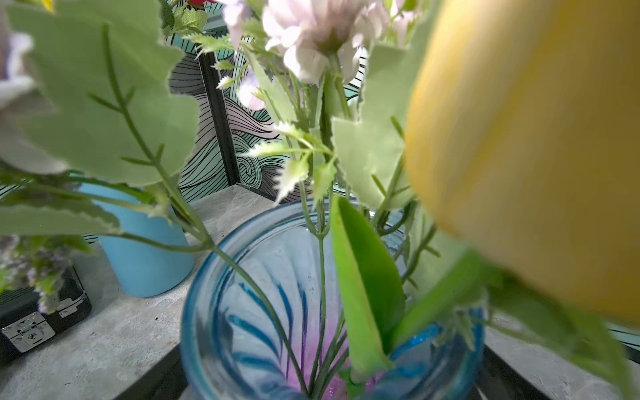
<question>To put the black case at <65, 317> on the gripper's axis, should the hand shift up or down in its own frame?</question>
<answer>down</answer>
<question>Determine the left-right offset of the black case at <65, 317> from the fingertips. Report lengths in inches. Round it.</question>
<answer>left 13</answer>
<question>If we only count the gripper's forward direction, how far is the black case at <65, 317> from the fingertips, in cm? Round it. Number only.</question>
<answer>13</answer>
